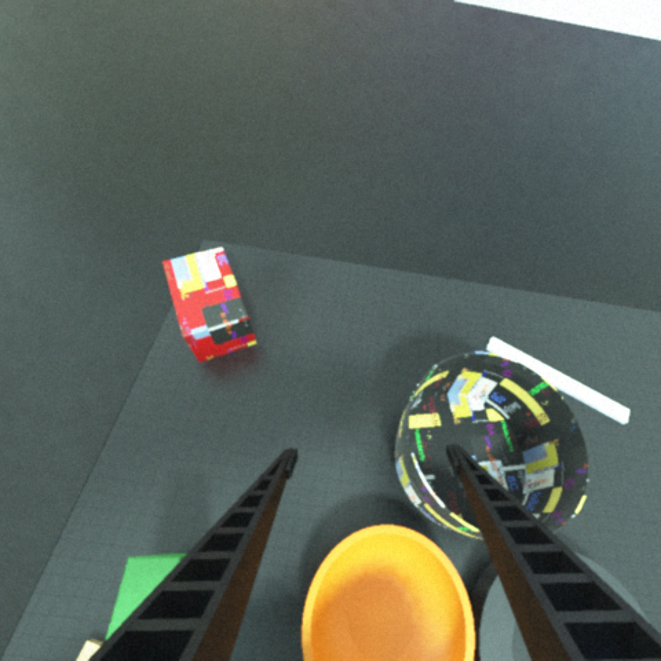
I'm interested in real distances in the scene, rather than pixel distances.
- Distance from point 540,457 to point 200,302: 29 cm
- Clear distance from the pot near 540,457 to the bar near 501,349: 6 cm
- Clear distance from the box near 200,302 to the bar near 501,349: 22 cm
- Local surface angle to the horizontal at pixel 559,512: 88 deg
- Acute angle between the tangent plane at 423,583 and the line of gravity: 53 deg
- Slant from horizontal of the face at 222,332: 89 deg
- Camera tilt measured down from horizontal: 59 deg
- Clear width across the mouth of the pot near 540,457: 11 cm
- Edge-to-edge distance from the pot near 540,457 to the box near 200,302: 14 cm
